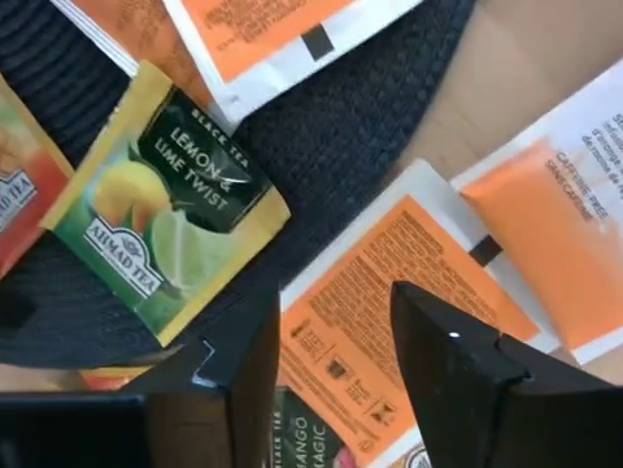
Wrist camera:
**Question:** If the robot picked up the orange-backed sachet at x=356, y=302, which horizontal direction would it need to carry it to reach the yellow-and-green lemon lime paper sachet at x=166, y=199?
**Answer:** Left

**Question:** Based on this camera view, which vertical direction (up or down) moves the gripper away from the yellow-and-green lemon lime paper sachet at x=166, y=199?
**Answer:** Down

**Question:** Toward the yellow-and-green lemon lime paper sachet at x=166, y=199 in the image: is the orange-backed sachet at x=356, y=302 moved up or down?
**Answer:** Up

